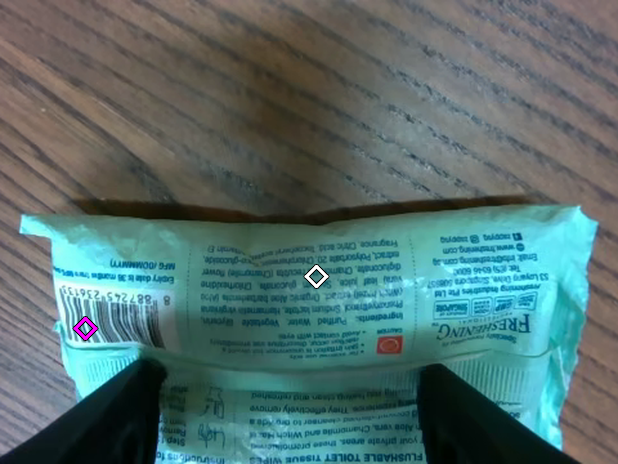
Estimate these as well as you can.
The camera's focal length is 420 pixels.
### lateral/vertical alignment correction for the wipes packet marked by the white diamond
0.004 m to the right and 0.028 m up

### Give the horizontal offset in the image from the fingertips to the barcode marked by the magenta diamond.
0.044 m to the left

